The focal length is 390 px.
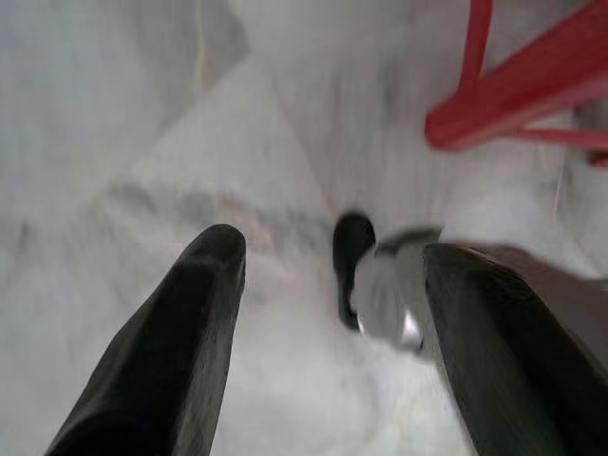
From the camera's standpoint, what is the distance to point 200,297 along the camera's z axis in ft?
0.221

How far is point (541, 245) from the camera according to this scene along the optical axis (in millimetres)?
671

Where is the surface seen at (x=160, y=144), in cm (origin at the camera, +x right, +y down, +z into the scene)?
(-24.1, -13.7, 63.3)

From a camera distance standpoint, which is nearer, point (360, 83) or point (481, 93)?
point (481, 93)

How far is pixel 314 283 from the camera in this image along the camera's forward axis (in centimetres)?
65.8

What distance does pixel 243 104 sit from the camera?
2.065ft

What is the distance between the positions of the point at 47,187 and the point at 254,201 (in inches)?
13.51

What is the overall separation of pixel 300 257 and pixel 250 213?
0.369 feet

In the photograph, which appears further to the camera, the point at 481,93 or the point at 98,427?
the point at 481,93

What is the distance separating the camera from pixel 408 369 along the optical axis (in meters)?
0.675

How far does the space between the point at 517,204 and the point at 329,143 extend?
34.0 cm

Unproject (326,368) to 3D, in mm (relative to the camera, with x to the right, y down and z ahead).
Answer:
(34, 243, 670)

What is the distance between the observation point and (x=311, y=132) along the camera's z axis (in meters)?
0.636

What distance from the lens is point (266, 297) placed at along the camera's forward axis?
0.657 m

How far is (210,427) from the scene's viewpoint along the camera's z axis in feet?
0.270

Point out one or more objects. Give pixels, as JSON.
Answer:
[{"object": "red stool leg", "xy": [518, 90]}]

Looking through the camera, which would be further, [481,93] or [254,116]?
[254,116]

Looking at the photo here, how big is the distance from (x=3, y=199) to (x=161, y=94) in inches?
12.52
